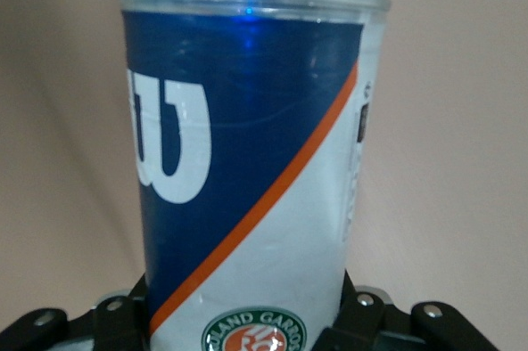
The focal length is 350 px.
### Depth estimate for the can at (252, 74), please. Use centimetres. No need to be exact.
Roughly 8 cm.

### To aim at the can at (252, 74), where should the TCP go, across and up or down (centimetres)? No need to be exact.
1 cm to the right and 8 cm up.

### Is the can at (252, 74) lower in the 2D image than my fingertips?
No.

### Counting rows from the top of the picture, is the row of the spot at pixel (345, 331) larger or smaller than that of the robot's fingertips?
Larger.

